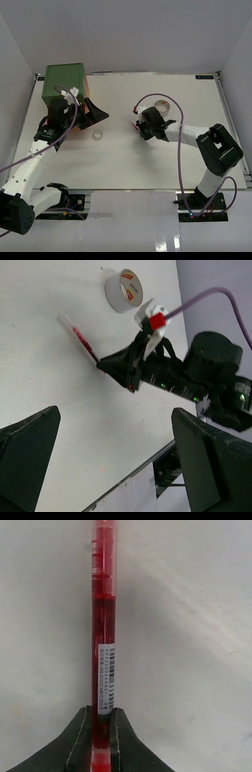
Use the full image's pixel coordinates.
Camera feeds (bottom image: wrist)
The point at (38, 771) or the point at (63, 647), which one's closer?

The point at (38, 771)

Based on this photo, what's the distance between the point at (191, 523) and the thin red translucent pen @ (103, 631)?

60 millimeters

From the camera's point of view, which is nearer: the thin red translucent pen @ (103, 631) or the point at (222, 696)?

The thin red translucent pen @ (103, 631)

I'm wondering how far the point at (222, 696) is from the point at (145, 606).

56 millimeters

In this picture, how far from the camera is the point at (191, 523)?

149 millimeters

